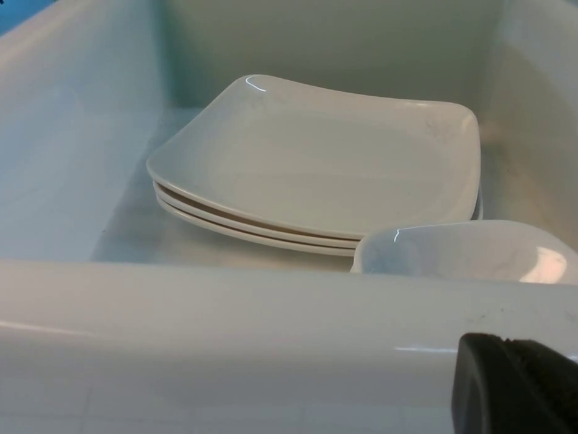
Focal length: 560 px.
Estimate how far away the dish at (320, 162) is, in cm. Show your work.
Physical size ≈ 22.4 cm
Opposite edges: (172, 138), (478, 183)
Size in the image = √((478 - 172)² + (183 - 138)²) = 309 px
Depth = focal length × physical size / size in the image = 560 × 22.4 / 309 = 40.6 cm
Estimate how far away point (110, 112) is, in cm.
39.3
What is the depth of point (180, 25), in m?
0.51
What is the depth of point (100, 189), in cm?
37.4
